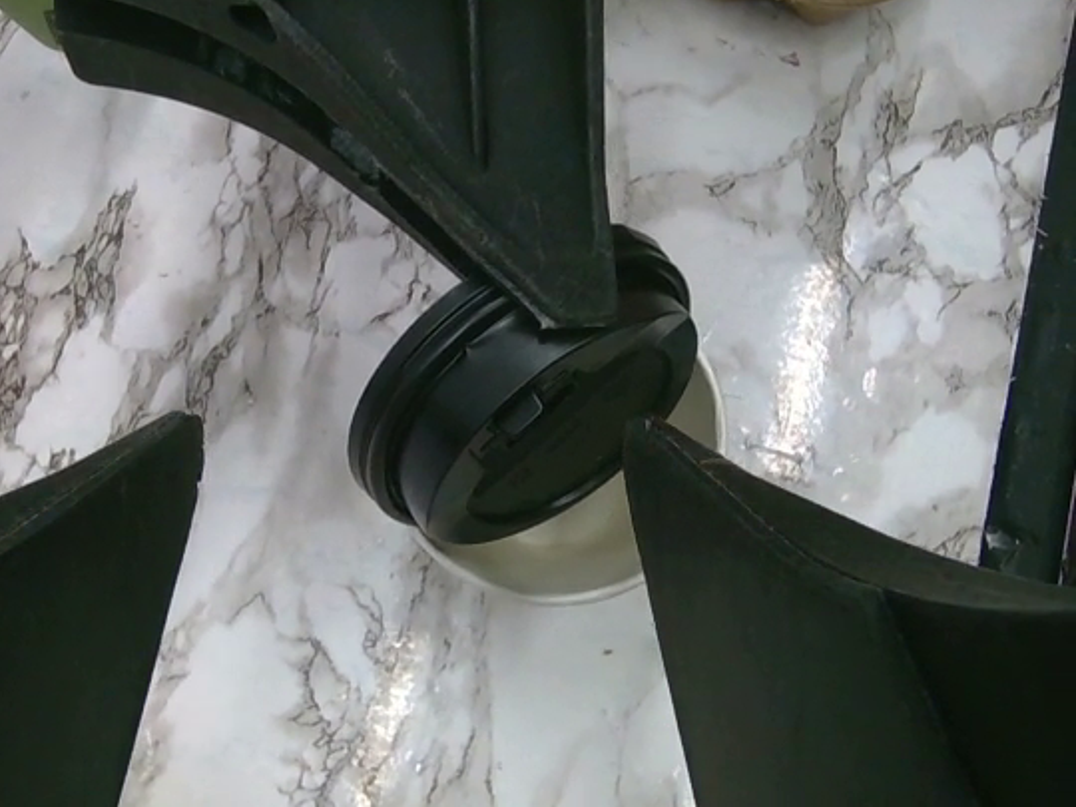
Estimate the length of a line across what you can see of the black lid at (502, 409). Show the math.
Physical span ≈ 8.3 cm
Opposite edges: (387, 510), (669, 263)
Span in the image = √((669 − 387)² + (510 − 263)²) = 375 px
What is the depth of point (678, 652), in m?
0.120
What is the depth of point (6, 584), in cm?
8.4
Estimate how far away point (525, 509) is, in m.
0.199
